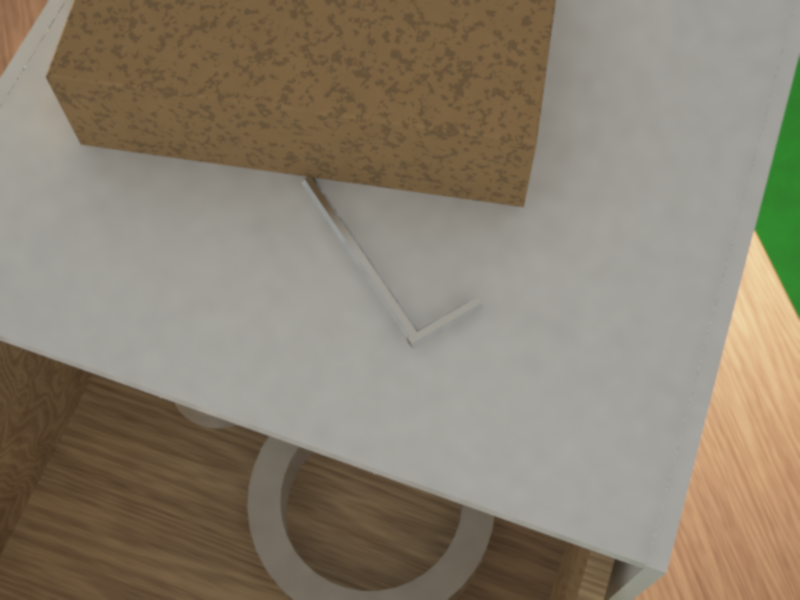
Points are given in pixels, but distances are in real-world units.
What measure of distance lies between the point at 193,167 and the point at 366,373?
0.315ft

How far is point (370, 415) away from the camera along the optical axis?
0.325m

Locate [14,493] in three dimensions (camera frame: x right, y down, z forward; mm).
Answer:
(-164, 82, 450)

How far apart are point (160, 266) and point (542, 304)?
0.125 m

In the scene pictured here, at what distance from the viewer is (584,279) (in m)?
0.343

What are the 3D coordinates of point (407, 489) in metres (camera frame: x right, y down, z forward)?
(0.003, 0.084, 0.466)

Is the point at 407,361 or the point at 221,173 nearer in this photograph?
the point at 407,361

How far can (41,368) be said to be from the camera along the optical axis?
1.434 ft

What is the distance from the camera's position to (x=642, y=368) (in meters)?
0.330

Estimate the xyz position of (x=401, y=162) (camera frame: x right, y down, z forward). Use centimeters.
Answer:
(0.0, -4.4, 34.0)

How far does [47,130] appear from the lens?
368 millimetres

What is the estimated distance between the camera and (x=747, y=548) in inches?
36.01

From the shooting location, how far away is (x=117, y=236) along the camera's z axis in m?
0.351

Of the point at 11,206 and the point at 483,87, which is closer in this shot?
the point at 483,87

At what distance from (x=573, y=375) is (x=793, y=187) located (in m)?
1.742

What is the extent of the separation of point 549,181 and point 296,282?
0.302ft

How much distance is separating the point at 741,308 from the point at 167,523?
69.9cm

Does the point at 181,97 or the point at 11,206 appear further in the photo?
the point at 11,206

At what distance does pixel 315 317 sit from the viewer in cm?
33.8

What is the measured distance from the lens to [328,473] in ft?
1.541

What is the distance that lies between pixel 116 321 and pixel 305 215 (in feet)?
0.231
